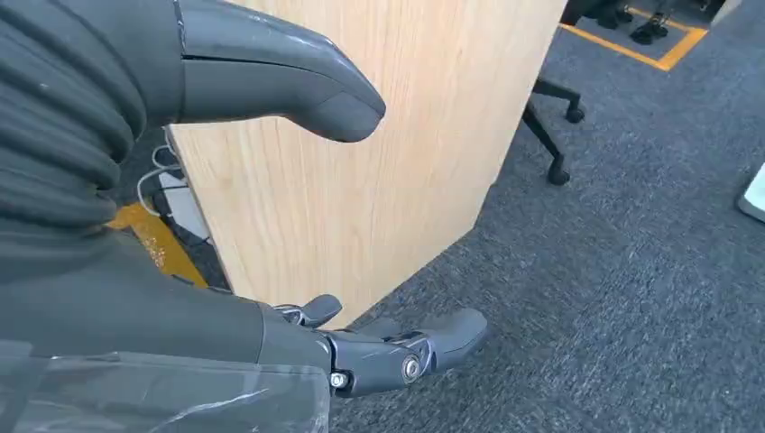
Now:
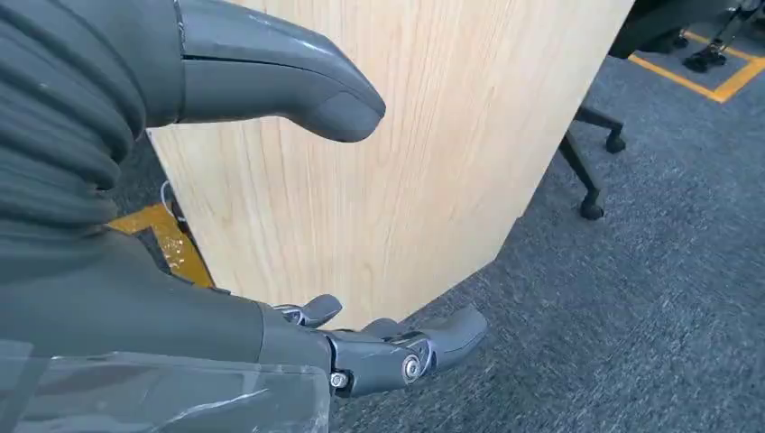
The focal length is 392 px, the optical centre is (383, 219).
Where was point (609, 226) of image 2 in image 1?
[575, 190]
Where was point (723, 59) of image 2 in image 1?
[665, 30]
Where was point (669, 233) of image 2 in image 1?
[630, 191]
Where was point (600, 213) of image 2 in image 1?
[566, 178]
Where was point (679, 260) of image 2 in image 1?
[641, 215]
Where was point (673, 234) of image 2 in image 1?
[633, 192]
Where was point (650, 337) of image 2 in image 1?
[621, 286]
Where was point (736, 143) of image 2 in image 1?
[682, 107]
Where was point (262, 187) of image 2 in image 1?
[258, 148]
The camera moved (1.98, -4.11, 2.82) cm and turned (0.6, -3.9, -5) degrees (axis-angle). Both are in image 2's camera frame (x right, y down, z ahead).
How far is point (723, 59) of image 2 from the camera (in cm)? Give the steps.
Match in image 1: (665, 30)
Lens distortion: small
With the camera's turn undone = (665, 30) rotated by (-0.6, 3.9, 5) degrees = (723, 52)
Parallax in y = 52 - 59 = -7 px, too small to triangulate
Depth by eye: about 197.2 cm
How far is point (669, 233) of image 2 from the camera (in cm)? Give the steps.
Match in image 1: (630, 191)
Lens distortion: small
With the camera's turn undone = (630, 191) rotated by (-0.6, 3.9, 5) degrees = (670, 218)
Parallax in y = 218 - 233 = -15 px
Pixels from centre = 218 - 219 = -1 px
Depth = (focal length * move down - pixels from centre * move ahead) / parallax = (392 * (-4.11) - (-1) * 2.82) / (-15) = (-1611.12 - (-2.82)) / (-15) = -1608.3 / (-15) = 107.2 cm
